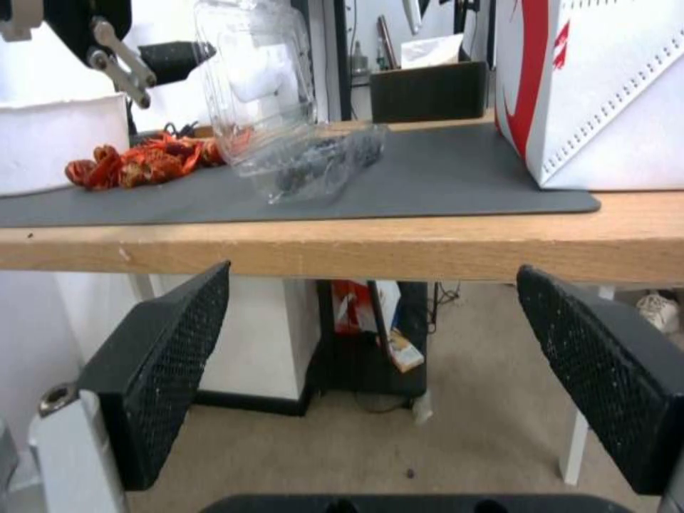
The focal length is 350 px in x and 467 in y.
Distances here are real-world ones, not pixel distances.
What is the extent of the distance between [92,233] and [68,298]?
4.379ft

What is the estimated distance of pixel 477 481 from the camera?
0.97m

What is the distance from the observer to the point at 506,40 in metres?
0.34

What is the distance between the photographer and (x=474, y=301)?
1.67 metres

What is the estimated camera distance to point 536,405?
45.27 inches

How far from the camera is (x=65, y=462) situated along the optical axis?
57 millimetres

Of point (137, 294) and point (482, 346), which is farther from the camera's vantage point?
point (482, 346)

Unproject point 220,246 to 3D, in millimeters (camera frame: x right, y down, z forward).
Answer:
(-92, -9, 258)

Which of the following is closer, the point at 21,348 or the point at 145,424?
the point at 145,424

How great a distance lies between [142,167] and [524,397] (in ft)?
4.04

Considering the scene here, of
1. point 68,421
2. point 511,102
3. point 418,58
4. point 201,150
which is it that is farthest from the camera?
point 418,58

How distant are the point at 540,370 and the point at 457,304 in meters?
0.45

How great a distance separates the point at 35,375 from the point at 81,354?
0.17m

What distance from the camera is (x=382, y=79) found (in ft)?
2.33

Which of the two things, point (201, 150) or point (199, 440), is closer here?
point (201, 150)

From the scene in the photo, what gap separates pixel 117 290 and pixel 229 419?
539mm

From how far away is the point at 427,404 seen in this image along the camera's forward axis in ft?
3.81

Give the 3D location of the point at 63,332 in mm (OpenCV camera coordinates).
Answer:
(-1092, 204, 1333)

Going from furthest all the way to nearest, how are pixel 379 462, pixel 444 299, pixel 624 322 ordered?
pixel 444 299 > pixel 379 462 > pixel 624 322

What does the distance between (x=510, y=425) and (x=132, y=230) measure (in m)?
1.15

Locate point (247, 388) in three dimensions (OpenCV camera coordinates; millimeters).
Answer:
(-350, 347, 1259)

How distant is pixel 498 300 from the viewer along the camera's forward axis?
1.66m

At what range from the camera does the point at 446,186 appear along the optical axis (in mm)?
300
